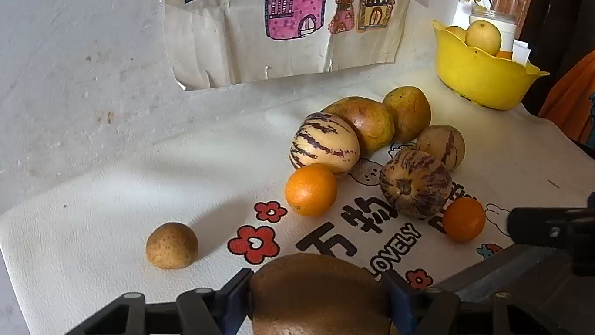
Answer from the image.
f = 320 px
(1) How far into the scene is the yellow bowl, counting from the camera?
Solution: about 422mm
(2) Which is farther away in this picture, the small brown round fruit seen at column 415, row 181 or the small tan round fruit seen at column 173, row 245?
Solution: the small brown round fruit
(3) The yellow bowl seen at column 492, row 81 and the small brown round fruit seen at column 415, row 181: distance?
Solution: about 334mm
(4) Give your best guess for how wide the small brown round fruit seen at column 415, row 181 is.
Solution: about 51mm
